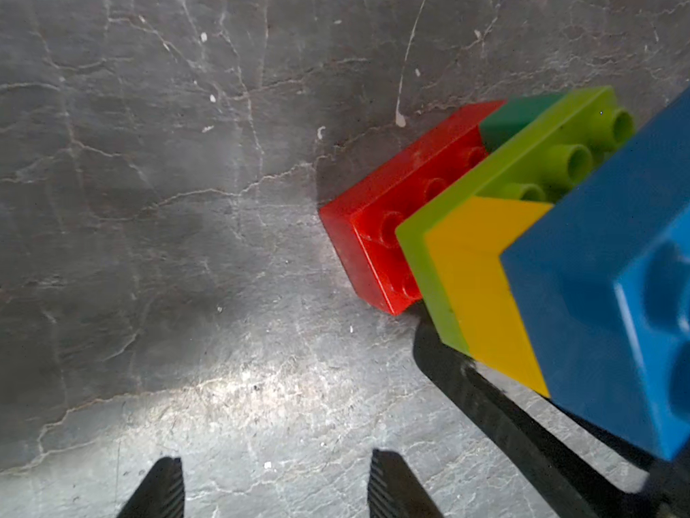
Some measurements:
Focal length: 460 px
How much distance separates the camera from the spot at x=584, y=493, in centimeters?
approx. 12.3 centimeters
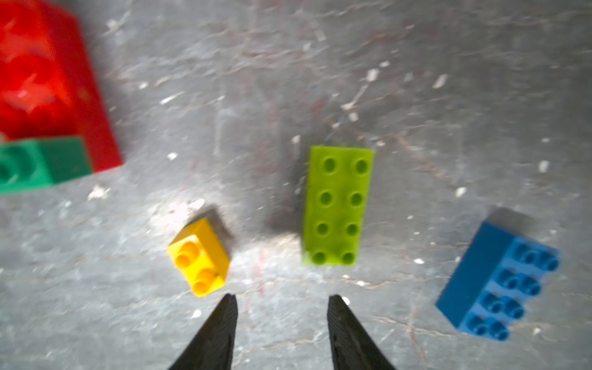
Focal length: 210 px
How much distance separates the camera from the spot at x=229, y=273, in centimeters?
approx. 13.1 centimeters
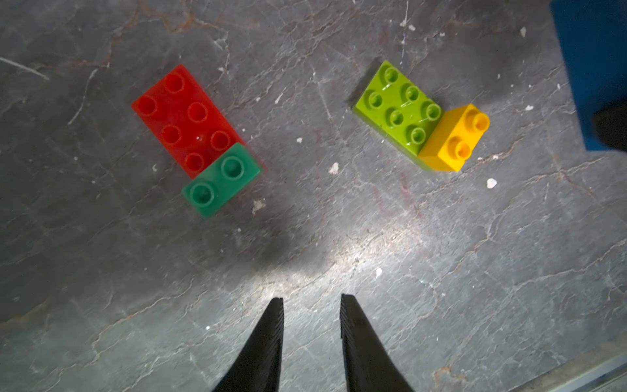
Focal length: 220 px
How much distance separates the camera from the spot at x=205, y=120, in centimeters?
approx. 10.9 centimeters
